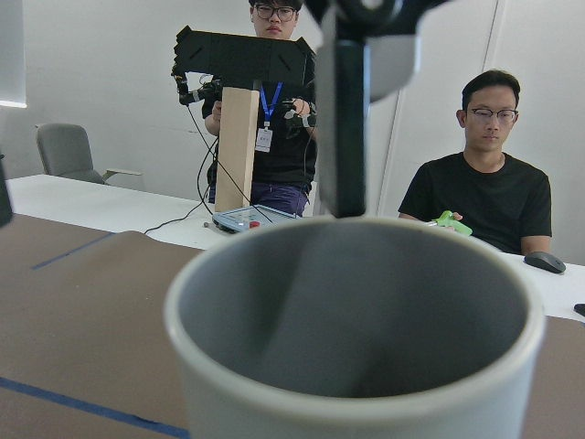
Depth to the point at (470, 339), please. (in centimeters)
approximately 12.3 centimeters

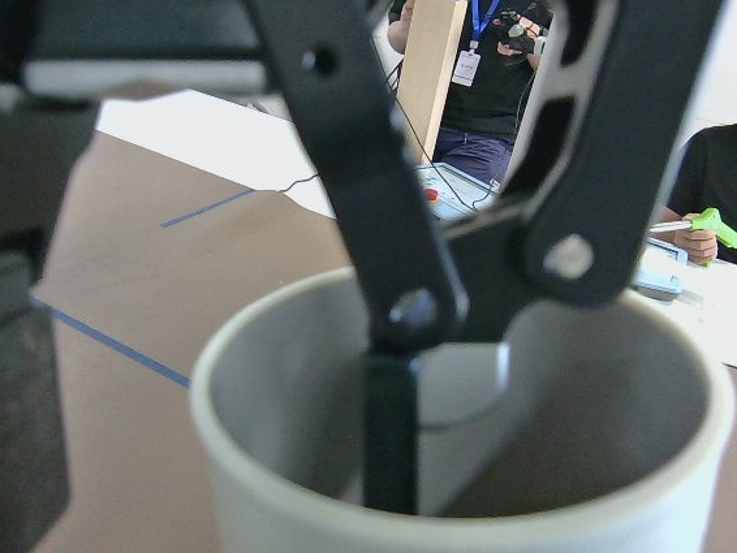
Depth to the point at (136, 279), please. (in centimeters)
approximately 64.1 centimeters

